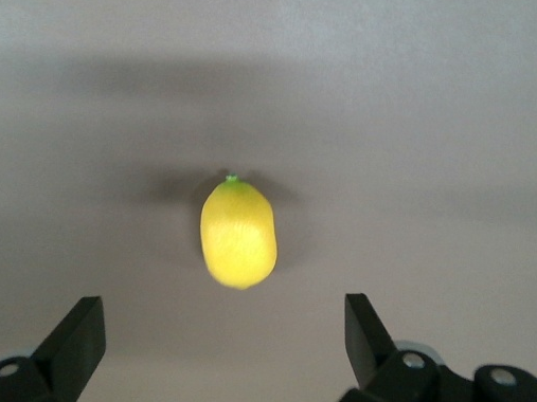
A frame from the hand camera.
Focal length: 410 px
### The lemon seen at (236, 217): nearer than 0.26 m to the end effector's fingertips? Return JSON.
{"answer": true}

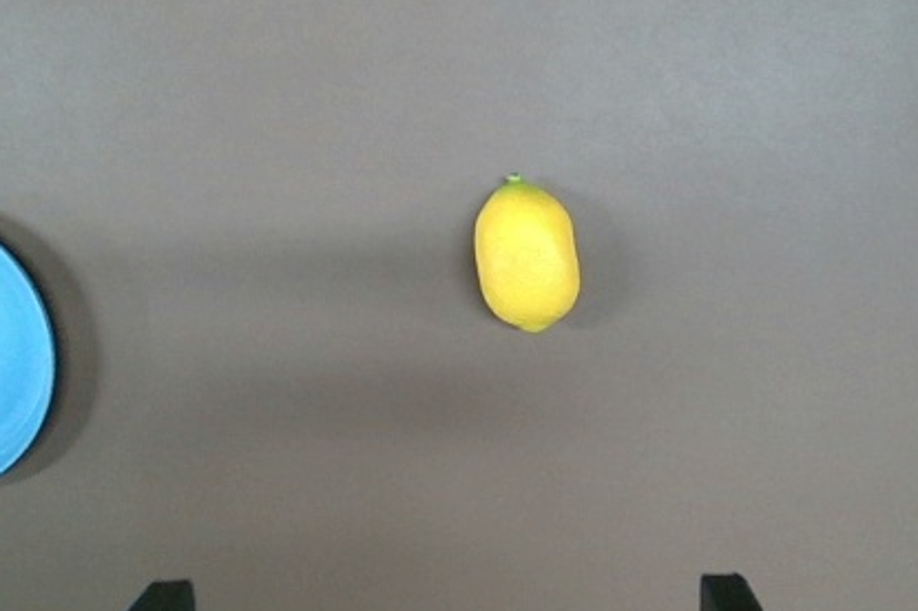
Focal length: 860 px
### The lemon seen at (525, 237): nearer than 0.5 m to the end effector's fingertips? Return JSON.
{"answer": true}

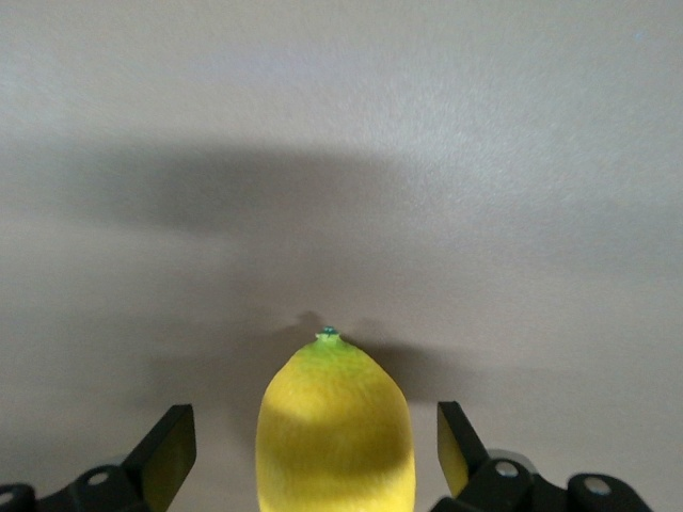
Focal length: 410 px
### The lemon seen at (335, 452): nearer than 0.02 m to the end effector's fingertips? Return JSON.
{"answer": false}

